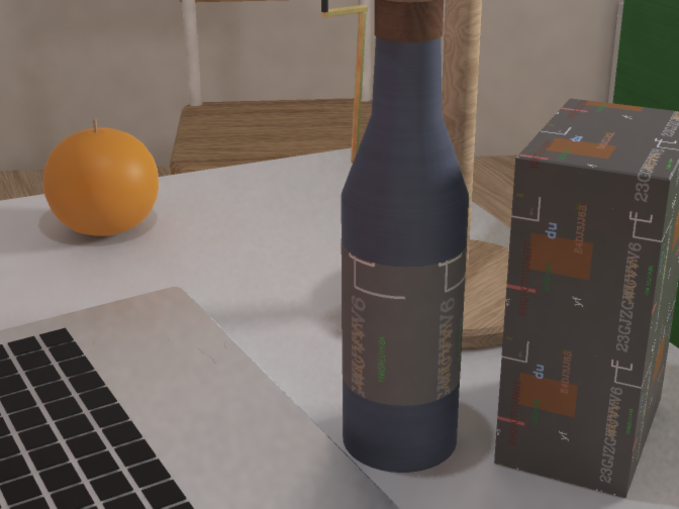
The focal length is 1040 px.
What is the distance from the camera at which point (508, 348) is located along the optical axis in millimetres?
498

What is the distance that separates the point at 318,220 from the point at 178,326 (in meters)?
0.204

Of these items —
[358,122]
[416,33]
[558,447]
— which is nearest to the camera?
[416,33]

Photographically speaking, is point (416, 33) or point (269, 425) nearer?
point (416, 33)

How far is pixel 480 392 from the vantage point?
0.589 m

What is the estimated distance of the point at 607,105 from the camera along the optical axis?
52.3cm

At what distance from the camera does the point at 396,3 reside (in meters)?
0.439

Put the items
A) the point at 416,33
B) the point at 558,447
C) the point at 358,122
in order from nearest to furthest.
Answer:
the point at 416,33 → the point at 558,447 → the point at 358,122

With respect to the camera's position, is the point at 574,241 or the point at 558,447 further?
the point at 558,447

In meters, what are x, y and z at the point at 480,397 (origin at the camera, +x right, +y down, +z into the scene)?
(0.079, 0.080, 0.584)

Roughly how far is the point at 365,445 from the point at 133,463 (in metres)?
0.114

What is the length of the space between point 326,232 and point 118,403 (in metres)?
0.271

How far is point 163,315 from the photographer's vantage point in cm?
64.7

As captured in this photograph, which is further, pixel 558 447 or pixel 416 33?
pixel 558 447

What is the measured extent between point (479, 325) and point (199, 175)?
355mm

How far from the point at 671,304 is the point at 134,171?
392 millimetres

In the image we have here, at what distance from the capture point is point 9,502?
48.4 centimetres

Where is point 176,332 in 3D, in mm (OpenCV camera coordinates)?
(-98, 47, 628)

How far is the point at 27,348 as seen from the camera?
0.610m

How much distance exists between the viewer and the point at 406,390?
50.2cm

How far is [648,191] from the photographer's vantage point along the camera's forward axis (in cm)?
43.8

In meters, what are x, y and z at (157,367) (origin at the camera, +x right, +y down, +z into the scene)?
(-0.104, 0.064, 0.593)

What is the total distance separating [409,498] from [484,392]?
0.342 ft
